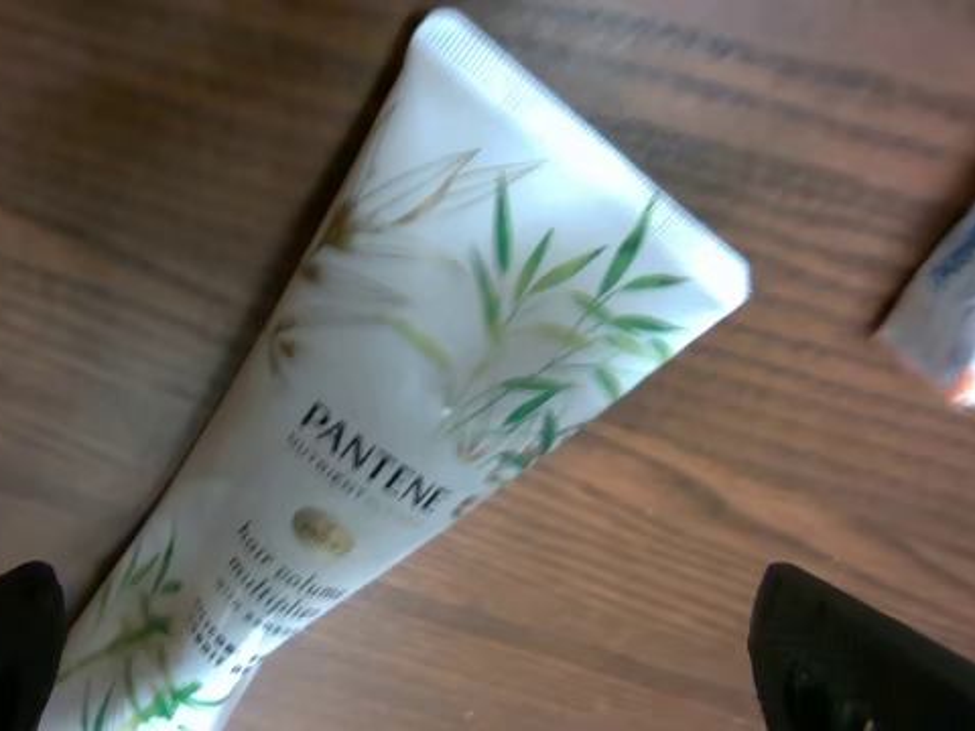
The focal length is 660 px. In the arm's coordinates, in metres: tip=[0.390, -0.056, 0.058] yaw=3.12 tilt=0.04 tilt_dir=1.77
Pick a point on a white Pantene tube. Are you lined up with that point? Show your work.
White Pantene tube: at (510, 277)
Where the gripper would land: (387, 477)
Error right in the image ≈ 0.022 m
Error up in the image ≈ 0.032 m
Image right, in the arm's axes = (cos(yaw), sin(yaw)) = (cos(3.12), sin(3.12)) = (-1.000, 0.022)
Image up, in the arm's axes = (-sin(yaw), cos(yaw)) = (-0.022, -1.000)
Move = error right * image right + error up * image up = 0.022 * (-1.000, 0.022) + 0.032 * (-0.022, -1.000) = (-0.023, -0.032) m
Goal = tip + move = (0.390, -0.056) + (-0.023, -0.032) = (0.367, -0.088) m
Distance to move = sqrt((-0.023)^2 + (-0.032)^2) = 0.039 m
Lined up (within 0.02 m)? 0.039 >= 0.02, so no
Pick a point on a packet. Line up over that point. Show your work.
Packet: at (963, 325)
Where the gripper would land: (387, 477)
Error right in the image ≈ 0.110 m
Error up in the image ≈ 0.023 m
Image right, in the arm's axes = (cos(yaw), sin(yaw)) = (cos(3.12), sin(3.12)) = (-1.000, 0.022)
Image up, in the arm's axes = (-sin(yaw), cos(yaw)) = (-0.022, -1.000)
Move = error right * image right + error up * image up = 0.110 * (-1.000, 0.022) + 0.023 * (-0.022, -1.000) = (-0.111, -0.021) m
Goal = tip + move = (0.390, -0.056) + (-0.111, -0.021) = (0.279, -0.077) m
Distance to move = sqrt((-0.111)^2 + (-0.021)^2) = 0.113 m
Lined up before the move (within 0.02 m)? 0.113 >= 0.02, so no
